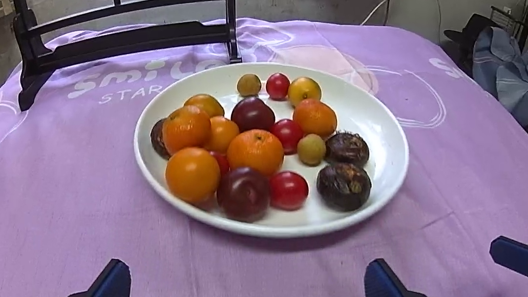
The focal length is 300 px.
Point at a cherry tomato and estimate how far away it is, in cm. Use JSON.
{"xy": [289, 190], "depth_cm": 21.8}
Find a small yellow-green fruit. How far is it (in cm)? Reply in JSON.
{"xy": [311, 149], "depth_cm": 25.4}
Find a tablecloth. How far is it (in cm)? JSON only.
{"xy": [7, 201], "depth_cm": 23.6}
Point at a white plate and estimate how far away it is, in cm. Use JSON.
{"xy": [390, 133], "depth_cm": 27.3}
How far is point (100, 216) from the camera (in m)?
0.232
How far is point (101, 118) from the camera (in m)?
0.324
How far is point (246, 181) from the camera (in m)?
0.202
